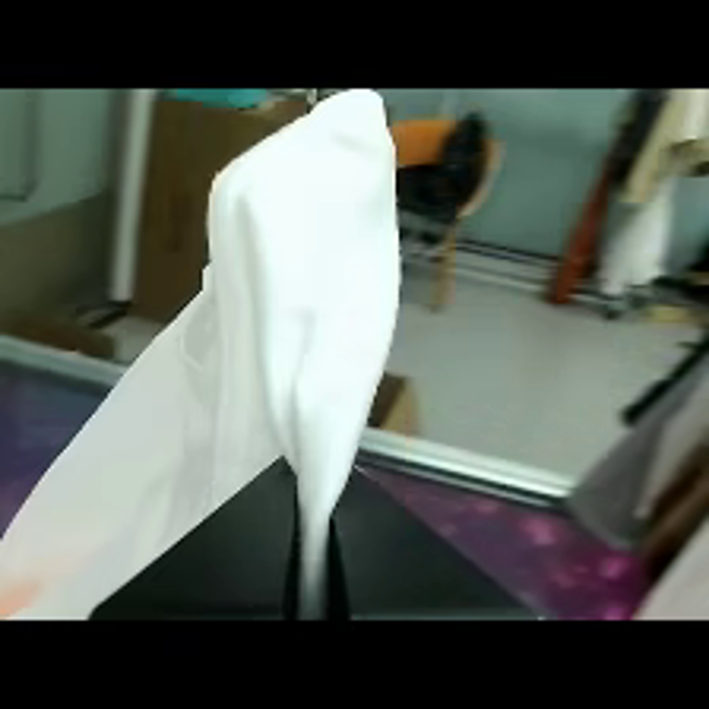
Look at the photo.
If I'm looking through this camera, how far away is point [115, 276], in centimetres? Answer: 210.3 centimetres.
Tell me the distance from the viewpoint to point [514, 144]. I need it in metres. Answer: 3.113 metres.
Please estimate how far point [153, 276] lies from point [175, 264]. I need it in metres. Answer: 0.079 metres.
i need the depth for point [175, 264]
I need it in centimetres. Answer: 208.6 centimetres.
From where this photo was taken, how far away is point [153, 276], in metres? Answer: 2.107 metres.
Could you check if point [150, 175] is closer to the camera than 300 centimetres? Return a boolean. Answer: True
